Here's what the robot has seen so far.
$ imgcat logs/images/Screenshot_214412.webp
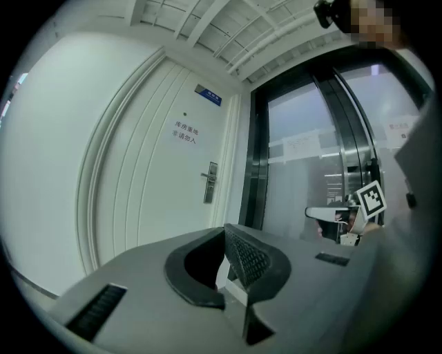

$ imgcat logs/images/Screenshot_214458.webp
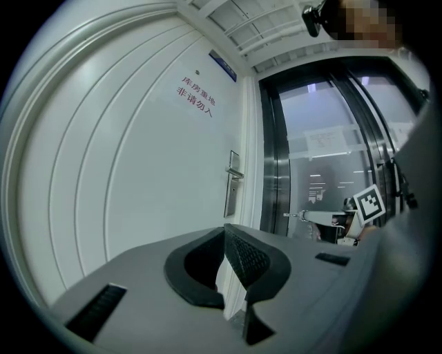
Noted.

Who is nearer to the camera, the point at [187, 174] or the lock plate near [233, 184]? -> the point at [187, 174]
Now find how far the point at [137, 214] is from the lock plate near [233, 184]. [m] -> 0.418 m
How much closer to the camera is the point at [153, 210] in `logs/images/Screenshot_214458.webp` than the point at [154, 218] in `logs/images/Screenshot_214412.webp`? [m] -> 0.317 m
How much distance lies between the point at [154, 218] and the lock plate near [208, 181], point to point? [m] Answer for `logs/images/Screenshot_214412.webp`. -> 0.481 m
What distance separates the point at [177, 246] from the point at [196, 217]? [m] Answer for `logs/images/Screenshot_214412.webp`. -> 0.760 m
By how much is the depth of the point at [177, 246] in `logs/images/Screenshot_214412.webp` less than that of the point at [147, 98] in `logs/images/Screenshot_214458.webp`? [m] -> 0.175 m
